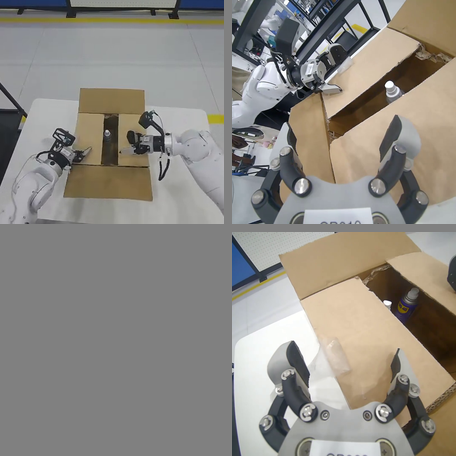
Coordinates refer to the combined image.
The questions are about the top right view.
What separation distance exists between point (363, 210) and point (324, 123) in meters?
0.187

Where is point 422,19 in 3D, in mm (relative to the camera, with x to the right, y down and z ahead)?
(140, -166, 168)

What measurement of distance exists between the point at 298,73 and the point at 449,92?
30.9 centimetres

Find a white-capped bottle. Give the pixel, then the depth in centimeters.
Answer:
(391,90), 19.5 centimeters

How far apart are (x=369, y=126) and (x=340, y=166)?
0.259ft

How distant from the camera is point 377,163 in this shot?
0.136 m

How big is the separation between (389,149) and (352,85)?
0.185 meters

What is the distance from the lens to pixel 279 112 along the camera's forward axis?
0.719 m

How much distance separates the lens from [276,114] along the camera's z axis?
69.2cm

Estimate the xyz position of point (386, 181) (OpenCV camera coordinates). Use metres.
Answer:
(0.026, 0.043, 0.063)

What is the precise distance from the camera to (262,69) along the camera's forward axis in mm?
291

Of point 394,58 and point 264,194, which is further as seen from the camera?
point 394,58

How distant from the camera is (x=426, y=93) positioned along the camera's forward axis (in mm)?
129

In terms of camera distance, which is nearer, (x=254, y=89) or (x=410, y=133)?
(x=410, y=133)

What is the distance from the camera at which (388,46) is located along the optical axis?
0.702ft

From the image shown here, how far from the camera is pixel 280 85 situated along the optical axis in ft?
0.965

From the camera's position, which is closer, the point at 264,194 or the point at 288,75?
the point at 264,194

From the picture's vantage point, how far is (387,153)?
7.4 cm
